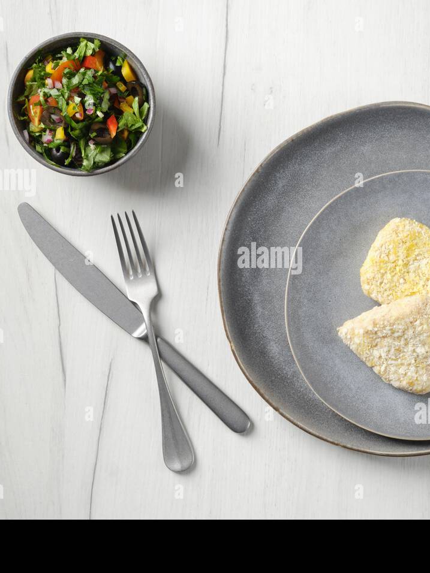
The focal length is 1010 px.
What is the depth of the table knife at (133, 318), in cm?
77.7
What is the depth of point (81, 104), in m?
0.741
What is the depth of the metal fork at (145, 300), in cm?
77.3
